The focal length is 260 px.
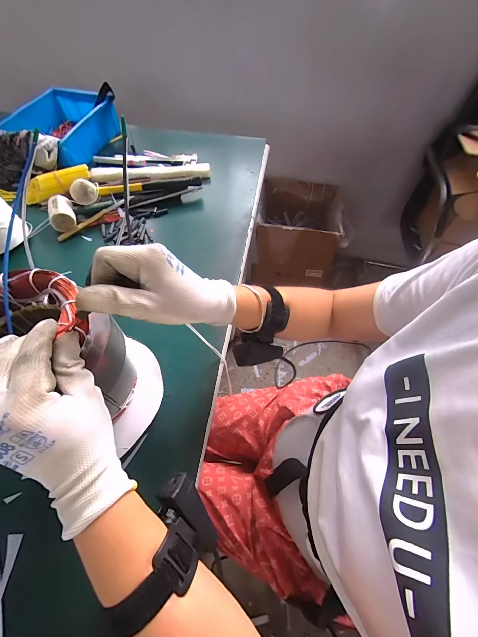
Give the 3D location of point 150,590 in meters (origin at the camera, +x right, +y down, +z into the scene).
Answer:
(-0.063, 0.192, 0.184)

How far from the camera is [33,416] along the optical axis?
17.4cm

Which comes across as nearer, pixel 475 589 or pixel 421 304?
pixel 475 589

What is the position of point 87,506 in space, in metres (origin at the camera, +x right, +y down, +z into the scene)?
(-0.109, 0.136, 0.187)

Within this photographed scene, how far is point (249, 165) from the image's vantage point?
767mm

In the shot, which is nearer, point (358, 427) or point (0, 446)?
point (0, 446)

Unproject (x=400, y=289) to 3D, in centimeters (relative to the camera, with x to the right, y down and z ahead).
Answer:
(18.1, -3.2, 29.1)

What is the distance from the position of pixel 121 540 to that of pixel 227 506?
14.33 inches

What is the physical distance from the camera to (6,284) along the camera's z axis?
0.265m

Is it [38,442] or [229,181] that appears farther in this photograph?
[229,181]

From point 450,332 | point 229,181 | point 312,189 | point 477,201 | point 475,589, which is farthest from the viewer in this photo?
point 312,189

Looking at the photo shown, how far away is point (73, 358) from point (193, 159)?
704mm

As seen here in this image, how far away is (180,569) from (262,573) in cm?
34.6

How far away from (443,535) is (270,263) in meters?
1.142

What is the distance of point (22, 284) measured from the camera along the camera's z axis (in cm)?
27.2

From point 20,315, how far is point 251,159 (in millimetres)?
743

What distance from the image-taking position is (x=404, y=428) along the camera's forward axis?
8.55 inches

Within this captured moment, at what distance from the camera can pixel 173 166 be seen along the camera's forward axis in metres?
0.711

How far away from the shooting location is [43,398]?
0.182m

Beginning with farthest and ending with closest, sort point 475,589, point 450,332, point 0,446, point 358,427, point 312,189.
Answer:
point 312,189, point 358,427, point 450,332, point 0,446, point 475,589

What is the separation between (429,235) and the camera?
3.558ft

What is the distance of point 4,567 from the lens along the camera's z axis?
0.950 feet

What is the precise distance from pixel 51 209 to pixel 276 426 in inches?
25.89
